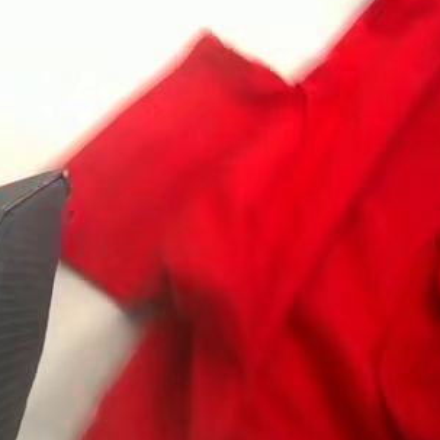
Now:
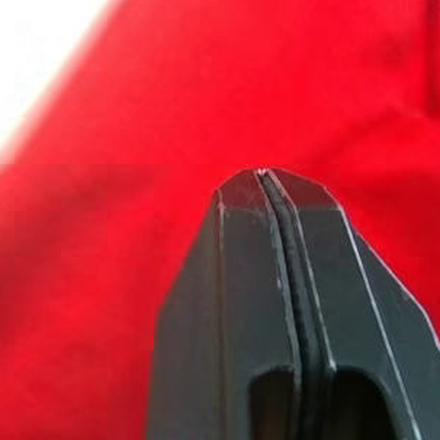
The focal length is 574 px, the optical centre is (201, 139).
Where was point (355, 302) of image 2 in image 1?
on the gripper
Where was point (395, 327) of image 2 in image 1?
on the gripper
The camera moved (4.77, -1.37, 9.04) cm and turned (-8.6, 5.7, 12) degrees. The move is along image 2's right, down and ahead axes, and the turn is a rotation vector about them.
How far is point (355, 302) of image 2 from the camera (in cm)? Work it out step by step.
Match in image 1: it moves with the camera, so can't triangulate
Depth by eye ≈ 6.2 cm
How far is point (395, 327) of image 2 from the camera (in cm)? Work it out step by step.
Match in image 1: it moves with the camera, so can't triangulate
Depth by eye ≈ 6.1 cm
